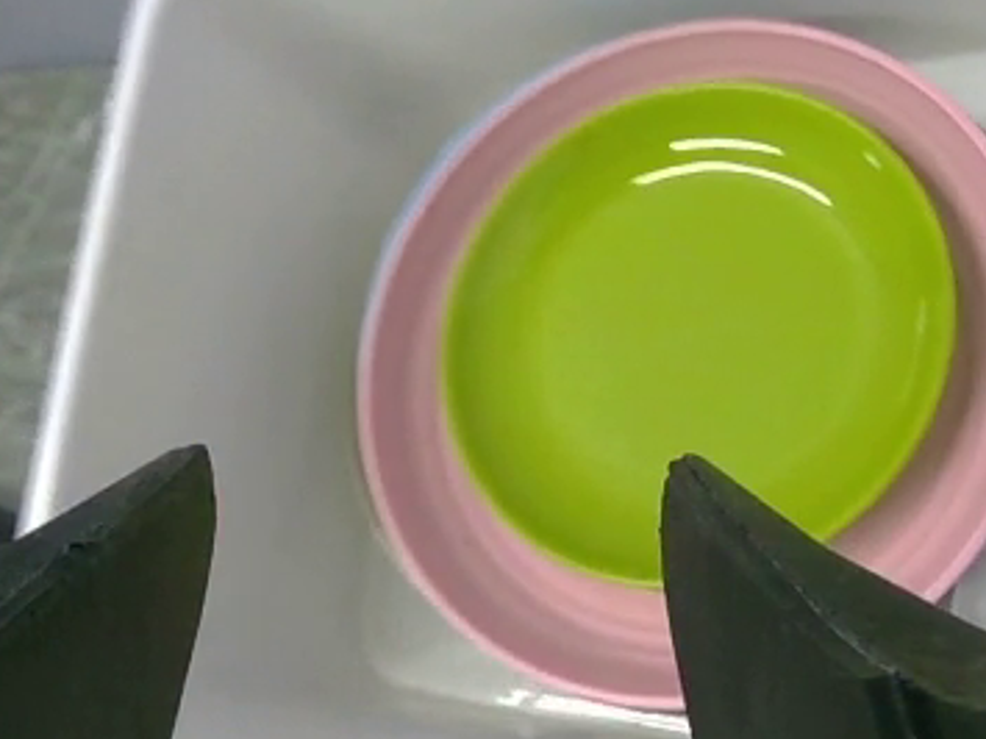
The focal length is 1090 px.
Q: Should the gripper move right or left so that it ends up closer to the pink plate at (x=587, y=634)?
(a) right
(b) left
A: a
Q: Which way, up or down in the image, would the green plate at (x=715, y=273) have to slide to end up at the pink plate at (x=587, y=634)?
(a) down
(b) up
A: a
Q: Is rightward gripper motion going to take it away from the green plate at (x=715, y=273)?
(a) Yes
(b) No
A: b
